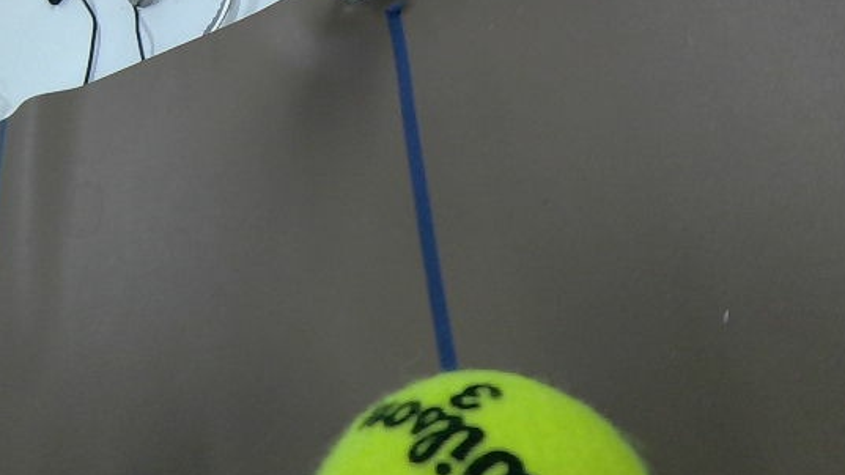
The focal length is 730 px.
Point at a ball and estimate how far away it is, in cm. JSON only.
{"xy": [463, 438], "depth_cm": 11.7}
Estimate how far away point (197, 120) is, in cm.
55.7
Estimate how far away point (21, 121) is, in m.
0.649
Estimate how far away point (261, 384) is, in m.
0.448
